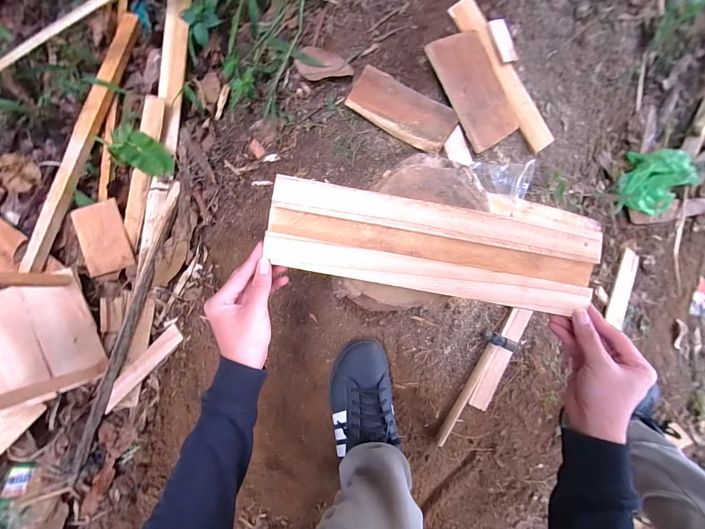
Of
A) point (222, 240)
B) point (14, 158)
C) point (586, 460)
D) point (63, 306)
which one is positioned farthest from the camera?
point (14, 158)

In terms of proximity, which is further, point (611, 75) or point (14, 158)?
point (14, 158)

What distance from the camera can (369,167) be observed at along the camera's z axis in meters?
0.542

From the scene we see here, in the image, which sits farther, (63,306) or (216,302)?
(63,306)

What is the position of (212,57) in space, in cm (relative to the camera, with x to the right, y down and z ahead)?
(-31.4, -46.4, 68.8)

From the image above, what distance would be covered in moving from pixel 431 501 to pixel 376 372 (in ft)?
1.085

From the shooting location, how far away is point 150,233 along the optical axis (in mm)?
670

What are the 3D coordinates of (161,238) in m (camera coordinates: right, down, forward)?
(-0.408, -0.056, 0.659)

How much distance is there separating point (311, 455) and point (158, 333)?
1.355 ft

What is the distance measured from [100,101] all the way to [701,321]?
1799mm

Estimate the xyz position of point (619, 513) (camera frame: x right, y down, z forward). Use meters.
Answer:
(0.260, 0.242, 0.296)

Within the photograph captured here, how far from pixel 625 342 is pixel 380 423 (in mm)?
338

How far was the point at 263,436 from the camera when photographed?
1.740 feet

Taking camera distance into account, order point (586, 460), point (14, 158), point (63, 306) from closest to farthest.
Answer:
point (586, 460), point (63, 306), point (14, 158)

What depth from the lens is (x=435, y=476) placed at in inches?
23.74

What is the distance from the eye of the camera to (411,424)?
0.575 metres

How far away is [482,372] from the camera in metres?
0.562

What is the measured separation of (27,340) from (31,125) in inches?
19.81

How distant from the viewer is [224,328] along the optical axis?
0.343m

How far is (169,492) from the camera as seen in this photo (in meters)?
0.304

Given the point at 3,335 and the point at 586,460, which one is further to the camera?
the point at 3,335

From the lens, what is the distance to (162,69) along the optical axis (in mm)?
672

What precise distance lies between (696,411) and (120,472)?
145.0 cm
